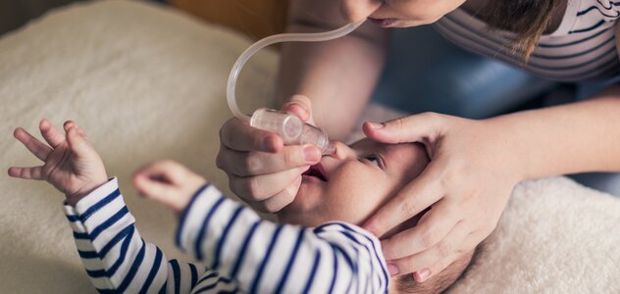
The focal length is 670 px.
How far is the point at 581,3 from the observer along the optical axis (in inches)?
32.6

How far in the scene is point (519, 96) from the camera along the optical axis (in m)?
1.13

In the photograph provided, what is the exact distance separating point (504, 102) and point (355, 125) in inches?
10.5

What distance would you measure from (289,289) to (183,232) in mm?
123

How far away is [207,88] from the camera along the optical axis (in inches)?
44.7

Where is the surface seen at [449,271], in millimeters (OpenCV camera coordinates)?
(171, 153, 817)

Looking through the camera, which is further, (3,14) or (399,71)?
(3,14)

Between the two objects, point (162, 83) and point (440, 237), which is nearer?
point (440, 237)

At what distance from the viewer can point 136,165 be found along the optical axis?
967mm

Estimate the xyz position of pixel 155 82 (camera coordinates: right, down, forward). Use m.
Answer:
(-0.26, -0.11, 1.13)

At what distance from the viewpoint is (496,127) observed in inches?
32.7

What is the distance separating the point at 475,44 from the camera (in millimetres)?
962

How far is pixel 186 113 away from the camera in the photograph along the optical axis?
1.09m

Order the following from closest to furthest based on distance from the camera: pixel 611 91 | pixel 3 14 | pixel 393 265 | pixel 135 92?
pixel 393 265
pixel 611 91
pixel 135 92
pixel 3 14

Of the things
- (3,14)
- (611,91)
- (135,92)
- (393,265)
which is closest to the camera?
(393,265)

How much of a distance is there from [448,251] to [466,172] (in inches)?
3.7

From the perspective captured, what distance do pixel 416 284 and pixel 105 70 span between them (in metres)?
0.64

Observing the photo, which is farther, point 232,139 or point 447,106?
point 447,106

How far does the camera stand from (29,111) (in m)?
1.01

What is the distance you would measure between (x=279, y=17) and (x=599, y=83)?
0.64 metres

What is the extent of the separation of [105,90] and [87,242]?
441mm

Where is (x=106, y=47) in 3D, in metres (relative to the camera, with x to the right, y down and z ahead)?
(-0.36, -0.18, 1.18)

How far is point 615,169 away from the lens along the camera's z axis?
0.93 metres
